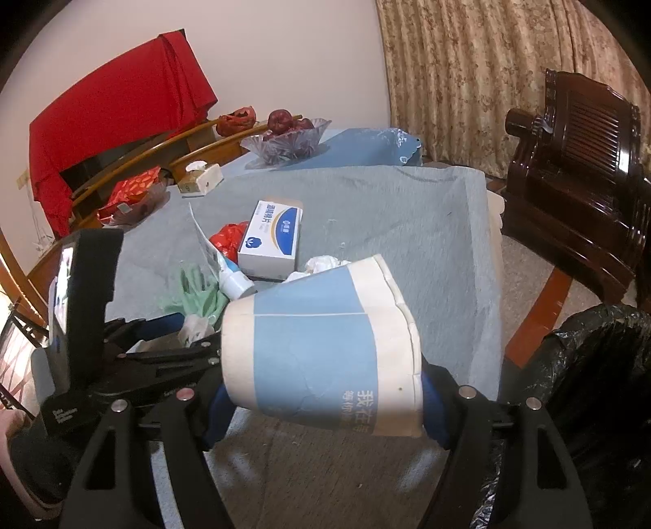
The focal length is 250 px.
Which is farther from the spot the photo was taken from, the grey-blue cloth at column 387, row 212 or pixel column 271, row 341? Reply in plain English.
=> The grey-blue cloth at column 387, row 212 is further.
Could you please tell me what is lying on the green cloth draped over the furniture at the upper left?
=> The cloth draped at the upper left is actually red, not green, and nothing appears to be lying on it.
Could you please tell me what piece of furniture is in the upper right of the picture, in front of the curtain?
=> It is a dark brown wooden armchair.
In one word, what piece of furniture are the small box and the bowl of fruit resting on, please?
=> Table
